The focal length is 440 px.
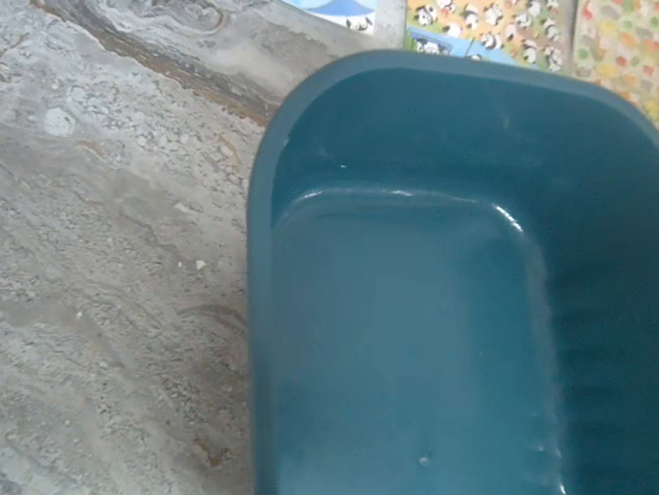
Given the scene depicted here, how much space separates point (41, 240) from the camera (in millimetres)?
149

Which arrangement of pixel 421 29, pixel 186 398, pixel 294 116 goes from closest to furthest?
pixel 294 116 → pixel 186 398 → pixel 421 29

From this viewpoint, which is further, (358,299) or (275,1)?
(275,1)

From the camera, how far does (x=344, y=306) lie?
16.8 cm

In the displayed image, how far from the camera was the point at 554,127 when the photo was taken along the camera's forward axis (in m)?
0.15

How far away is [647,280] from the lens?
6.16 inches

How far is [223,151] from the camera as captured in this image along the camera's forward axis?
0.592 feet

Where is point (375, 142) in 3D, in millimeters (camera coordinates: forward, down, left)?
(157, -32, -15)

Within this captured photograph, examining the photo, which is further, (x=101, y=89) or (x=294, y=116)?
(x=101, y=89)

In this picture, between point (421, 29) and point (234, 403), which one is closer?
point (234, 403)

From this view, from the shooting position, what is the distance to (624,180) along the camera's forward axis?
0.16 m

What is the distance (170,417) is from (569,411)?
0.508 ft

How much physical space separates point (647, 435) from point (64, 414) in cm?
19.9

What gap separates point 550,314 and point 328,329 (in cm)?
9.4

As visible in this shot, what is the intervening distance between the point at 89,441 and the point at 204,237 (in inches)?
3.11

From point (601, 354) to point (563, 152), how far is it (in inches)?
2.82

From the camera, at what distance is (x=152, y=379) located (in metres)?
0.15

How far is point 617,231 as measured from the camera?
163 mm

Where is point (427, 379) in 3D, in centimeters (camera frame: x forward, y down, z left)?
(16.9, 4.9, -3.7)

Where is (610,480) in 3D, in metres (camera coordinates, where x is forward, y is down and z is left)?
(0.158, 0.080, -0.102)

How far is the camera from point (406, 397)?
0.541 feet

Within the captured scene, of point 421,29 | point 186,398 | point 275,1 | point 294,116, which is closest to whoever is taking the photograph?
point 294,116

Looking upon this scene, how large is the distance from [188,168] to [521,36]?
186mm
